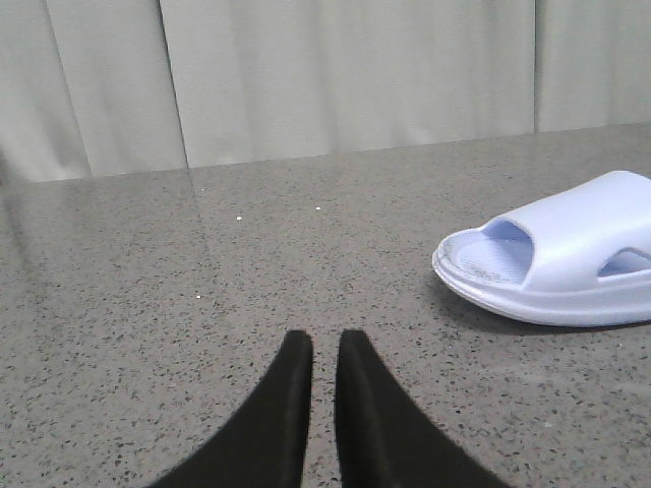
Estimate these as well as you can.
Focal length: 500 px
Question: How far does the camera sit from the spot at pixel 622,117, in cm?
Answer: Approximately 64 centimetres.

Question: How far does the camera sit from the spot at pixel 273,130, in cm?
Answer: Approximately 62 centimetres.

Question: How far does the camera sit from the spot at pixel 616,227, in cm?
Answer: Approximately 26 centimetres.

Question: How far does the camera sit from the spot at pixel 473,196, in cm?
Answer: Approximately 45 centimetres.

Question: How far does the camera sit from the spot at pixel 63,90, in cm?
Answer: Approximately 59 centimetres.

